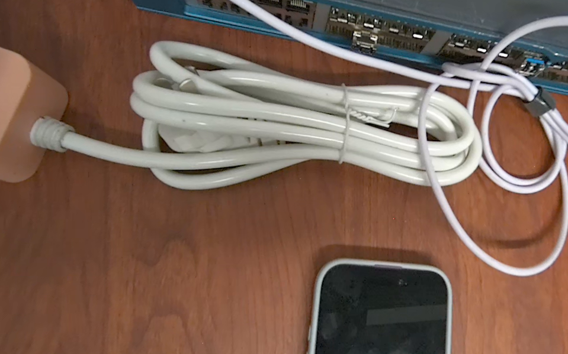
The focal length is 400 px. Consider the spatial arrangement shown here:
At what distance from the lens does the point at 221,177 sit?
21.2 centimetres

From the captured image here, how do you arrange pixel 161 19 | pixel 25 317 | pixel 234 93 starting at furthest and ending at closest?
pixel 161 19, pixel 25 317, pixel 234 93

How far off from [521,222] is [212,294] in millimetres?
181

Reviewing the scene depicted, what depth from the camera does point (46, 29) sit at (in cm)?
23.4

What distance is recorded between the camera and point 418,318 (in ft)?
0.663

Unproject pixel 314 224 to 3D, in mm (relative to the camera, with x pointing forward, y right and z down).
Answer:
(220, 19, 25)

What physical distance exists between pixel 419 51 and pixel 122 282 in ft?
0.625

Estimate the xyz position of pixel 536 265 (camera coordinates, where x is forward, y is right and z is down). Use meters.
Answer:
(0.197, 0.139, 0.047)

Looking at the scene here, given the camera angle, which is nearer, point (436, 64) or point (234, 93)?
point (234, 93)

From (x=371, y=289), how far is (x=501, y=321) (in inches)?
3.35

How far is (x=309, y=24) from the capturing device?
22.1 centimetres

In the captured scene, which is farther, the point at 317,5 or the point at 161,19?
the point at 161,19

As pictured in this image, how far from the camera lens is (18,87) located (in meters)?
0.197

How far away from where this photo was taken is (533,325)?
0.212 metres

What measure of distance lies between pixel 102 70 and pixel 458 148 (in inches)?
7.41

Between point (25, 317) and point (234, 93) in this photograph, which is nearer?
point (234, 93)

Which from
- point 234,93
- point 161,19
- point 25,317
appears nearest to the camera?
point 234,93

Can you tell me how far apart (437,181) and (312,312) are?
8.9 centimetres

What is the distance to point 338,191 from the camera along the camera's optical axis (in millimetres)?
223

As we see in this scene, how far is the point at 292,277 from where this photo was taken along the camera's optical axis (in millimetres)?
216

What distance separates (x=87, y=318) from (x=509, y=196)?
0.231 metres

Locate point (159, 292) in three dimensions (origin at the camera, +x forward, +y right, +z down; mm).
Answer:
(214, -56, 52)

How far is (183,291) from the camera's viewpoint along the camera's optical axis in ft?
0.702
